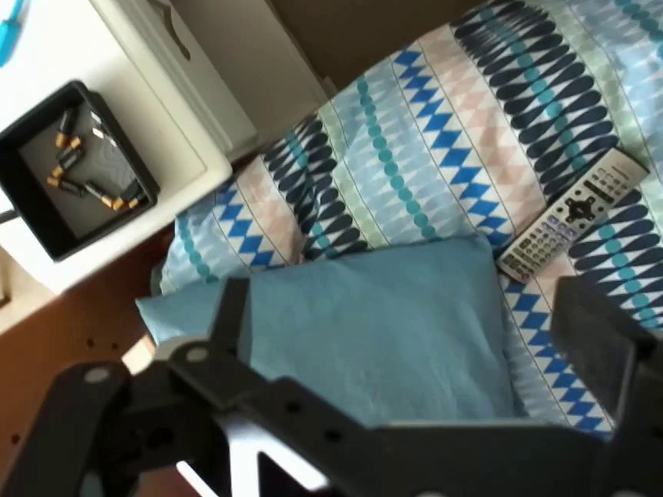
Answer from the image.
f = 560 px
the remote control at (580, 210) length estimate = 7.2 inches
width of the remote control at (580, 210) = 1.9 inches
